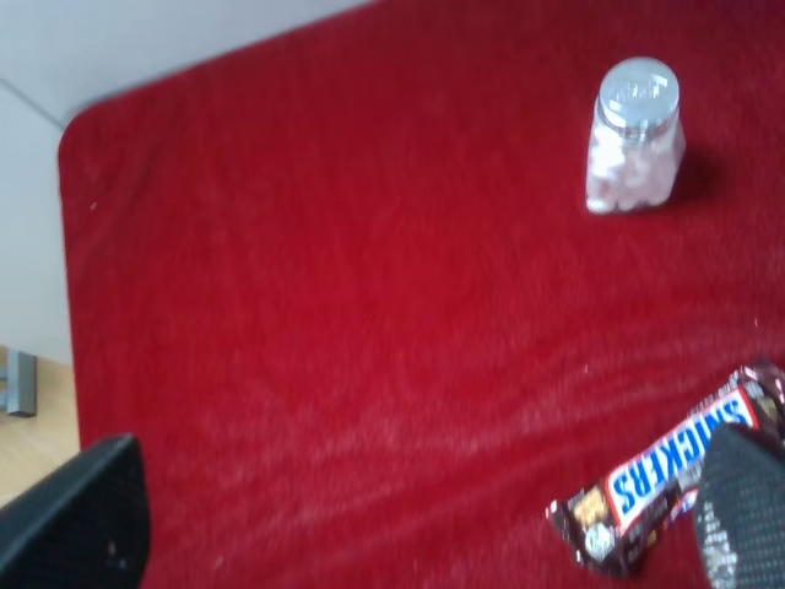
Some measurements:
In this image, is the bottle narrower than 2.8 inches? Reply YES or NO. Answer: YES
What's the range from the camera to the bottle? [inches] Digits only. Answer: 12.3
